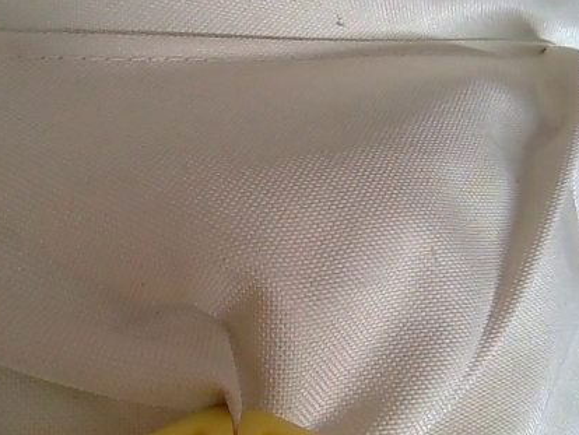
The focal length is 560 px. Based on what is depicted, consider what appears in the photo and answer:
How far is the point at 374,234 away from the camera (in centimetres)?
11.8

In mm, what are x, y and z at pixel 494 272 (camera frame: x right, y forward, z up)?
(49, 137, -13)

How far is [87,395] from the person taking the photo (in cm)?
9.1

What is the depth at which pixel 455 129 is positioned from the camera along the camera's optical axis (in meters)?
0.14

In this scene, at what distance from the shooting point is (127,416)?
93mm

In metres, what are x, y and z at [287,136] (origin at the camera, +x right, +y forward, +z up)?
(-0.001, 0.119, 0.017)

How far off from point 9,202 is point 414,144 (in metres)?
0.09

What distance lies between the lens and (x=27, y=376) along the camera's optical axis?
0.290ft

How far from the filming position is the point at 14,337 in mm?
87

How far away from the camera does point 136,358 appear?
0.09 m

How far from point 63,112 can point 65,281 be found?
3.4cm

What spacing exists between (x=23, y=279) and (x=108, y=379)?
0.078 ft

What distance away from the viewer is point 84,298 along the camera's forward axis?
0.313 feet

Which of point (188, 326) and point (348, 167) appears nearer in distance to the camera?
point (188, 326)

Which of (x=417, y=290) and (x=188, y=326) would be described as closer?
(x=188, y=326)

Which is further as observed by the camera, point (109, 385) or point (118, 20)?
point (118, 20)

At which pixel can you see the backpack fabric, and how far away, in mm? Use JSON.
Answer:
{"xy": [203, 178], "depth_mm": 109}

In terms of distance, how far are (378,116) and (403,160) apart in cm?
1.2
